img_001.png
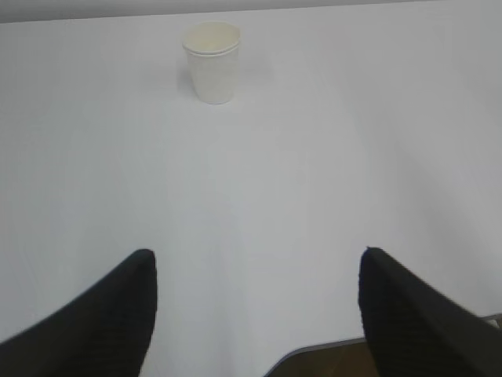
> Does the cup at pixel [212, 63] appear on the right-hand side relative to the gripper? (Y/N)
N
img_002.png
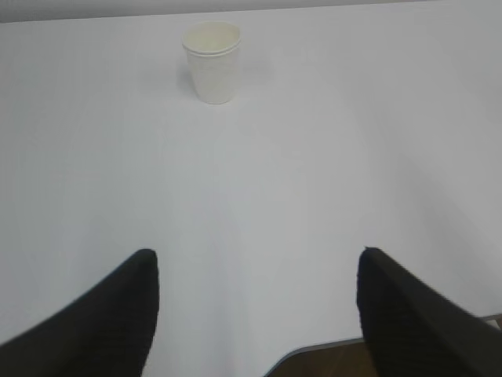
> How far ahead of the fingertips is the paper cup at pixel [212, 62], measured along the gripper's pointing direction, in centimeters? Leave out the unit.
38.5
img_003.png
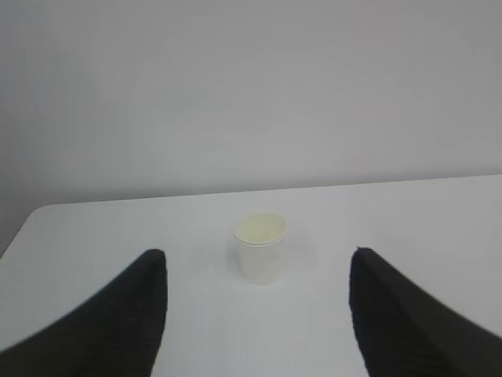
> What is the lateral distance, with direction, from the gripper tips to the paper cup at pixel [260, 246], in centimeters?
0.8 to the right
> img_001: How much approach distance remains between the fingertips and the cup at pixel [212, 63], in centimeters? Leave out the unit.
38.6
